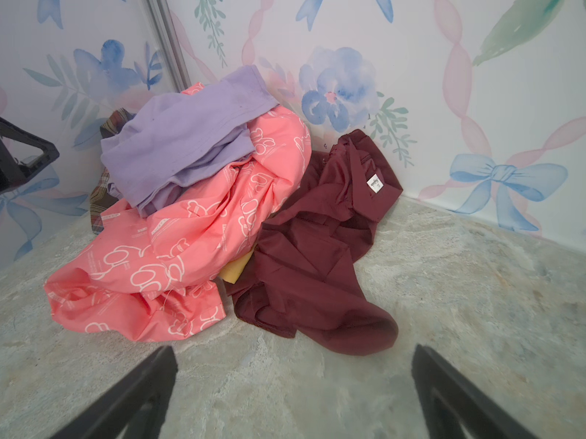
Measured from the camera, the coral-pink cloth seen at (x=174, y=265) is 29.4 centimeters away.
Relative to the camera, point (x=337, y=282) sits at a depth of 33.6 centimeters.
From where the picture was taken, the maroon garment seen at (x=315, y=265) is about 34.5 centimeters away.
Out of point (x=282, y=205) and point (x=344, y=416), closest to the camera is point (x=344, y=416).
